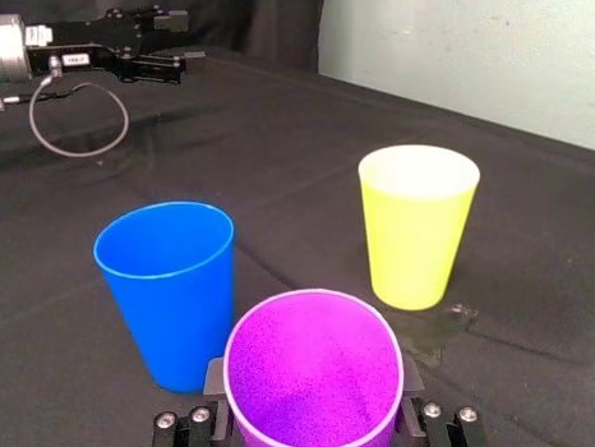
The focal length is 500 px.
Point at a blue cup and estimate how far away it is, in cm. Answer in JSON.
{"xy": [169, 287], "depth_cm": 20.7}
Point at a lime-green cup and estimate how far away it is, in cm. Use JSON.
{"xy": [415, 226], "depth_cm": 25.7}
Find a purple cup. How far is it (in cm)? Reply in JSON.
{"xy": [313, 382], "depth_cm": 19.4}
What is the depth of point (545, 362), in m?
0.257
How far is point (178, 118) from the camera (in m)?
0.606
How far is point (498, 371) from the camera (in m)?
0.254
